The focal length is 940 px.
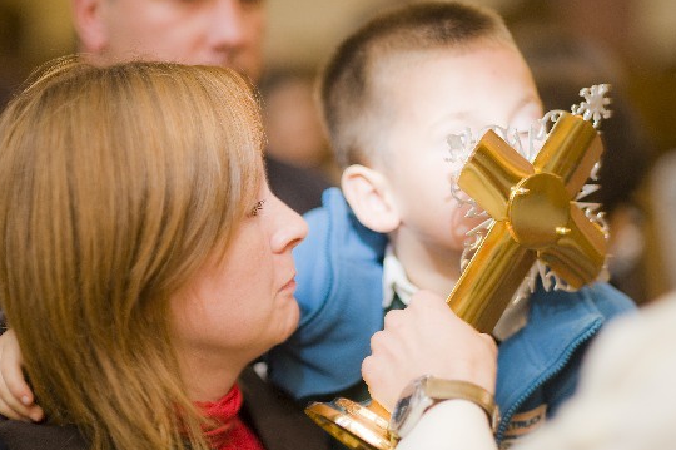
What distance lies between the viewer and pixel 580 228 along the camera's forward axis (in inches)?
44.6

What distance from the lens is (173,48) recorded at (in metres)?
1.76

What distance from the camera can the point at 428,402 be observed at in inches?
37.9

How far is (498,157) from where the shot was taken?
3.56 ft

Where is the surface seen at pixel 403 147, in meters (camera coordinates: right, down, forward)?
(0.09, -0.11, 1.31)

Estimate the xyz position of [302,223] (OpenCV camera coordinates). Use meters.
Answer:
(-0.05, 0.00, 1.21)

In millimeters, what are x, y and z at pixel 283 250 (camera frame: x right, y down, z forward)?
(-69, 32, 1190)

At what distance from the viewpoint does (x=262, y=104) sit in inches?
51.9

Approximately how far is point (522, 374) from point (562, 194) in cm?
27

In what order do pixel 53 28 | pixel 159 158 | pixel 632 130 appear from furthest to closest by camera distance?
pixel 53 28 > pixel 632 130 > pixel 159 158

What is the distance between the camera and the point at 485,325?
1119 millimetres

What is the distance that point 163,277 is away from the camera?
1.09 m

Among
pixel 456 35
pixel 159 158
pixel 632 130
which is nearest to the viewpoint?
pixel 159 158

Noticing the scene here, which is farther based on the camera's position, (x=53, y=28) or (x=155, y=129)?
(x=53, y=28)

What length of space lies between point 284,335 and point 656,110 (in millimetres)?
4372

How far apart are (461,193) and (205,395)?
42 centimetres

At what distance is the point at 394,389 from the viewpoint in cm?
106

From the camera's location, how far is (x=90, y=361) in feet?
3.58

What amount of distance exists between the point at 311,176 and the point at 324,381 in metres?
0.53

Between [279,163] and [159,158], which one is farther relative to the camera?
[279,163]

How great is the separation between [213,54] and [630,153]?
925 millimetres

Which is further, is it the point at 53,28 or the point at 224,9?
the point at 53,28

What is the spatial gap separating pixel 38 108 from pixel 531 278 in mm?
637
